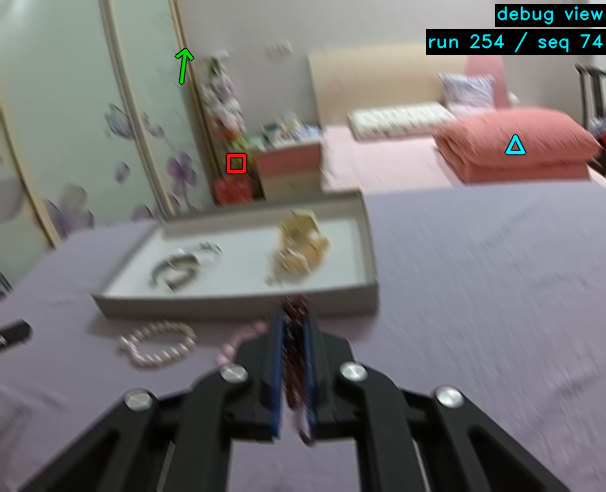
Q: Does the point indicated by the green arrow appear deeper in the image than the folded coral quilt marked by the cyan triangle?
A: Yes.
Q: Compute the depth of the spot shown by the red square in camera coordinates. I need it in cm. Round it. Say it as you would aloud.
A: Two hundred seventeen centimetres.
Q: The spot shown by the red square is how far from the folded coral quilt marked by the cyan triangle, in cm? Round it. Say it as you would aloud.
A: One hundred eighty-one centimetres.
